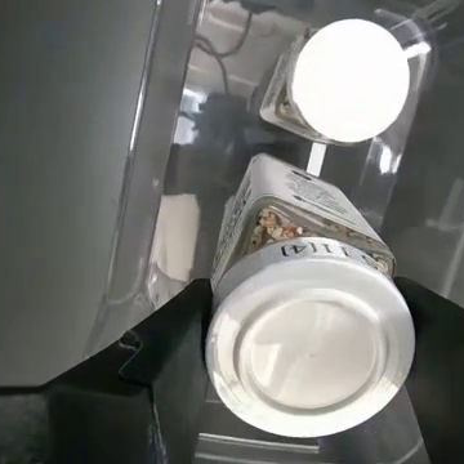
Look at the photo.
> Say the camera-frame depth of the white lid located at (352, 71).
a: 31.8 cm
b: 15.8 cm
b
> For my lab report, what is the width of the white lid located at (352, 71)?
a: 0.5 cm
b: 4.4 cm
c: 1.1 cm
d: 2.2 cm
b
